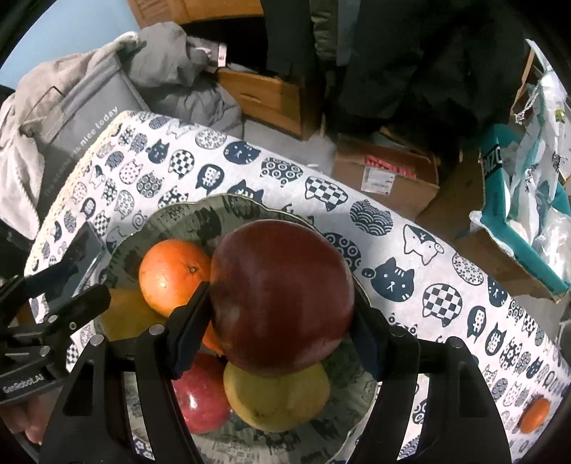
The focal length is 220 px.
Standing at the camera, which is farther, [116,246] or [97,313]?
[116,246]

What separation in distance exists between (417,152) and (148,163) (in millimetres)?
611

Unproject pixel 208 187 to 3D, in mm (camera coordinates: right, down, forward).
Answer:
(-69, -45, 218)

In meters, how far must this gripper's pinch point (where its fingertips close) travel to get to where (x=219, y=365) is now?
0.08

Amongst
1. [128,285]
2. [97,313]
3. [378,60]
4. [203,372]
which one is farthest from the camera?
[378,60]

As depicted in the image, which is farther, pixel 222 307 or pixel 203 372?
pixel 203 372

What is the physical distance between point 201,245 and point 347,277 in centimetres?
15.8

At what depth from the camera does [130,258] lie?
17.5cm

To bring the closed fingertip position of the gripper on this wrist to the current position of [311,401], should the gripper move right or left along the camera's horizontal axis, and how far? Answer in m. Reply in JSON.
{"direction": "right", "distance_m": 0.019}

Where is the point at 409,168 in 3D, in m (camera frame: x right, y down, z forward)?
(0.346, -0.163, 0.483)

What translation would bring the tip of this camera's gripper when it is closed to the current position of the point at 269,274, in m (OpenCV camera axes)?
(-0.003, -0.021, -0.054)

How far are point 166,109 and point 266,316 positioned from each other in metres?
0.69

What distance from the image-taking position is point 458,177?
0.34 m

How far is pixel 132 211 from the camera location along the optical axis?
9.28 inches

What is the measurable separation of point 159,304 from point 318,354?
0.403 ft

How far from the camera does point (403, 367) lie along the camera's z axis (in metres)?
0.05

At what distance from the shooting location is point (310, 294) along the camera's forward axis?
0.07 meters

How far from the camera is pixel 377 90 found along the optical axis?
10.10 inches

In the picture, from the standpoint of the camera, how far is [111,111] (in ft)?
0.95

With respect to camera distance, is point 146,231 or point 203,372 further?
point 146,231

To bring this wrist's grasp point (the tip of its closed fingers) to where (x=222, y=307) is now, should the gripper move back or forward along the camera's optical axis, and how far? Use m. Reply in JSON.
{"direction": "back", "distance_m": 0.046}

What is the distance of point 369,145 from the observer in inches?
20.46

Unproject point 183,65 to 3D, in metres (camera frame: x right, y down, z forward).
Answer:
(-0.250, -0.448, 0.432)

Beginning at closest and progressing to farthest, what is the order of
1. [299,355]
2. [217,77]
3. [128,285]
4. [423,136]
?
[299,355], [128,285], [423,136], [217,77]

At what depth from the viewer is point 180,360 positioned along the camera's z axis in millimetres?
62

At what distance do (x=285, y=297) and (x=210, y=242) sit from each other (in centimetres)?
14.9

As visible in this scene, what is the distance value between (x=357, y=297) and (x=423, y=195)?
0.48 metres
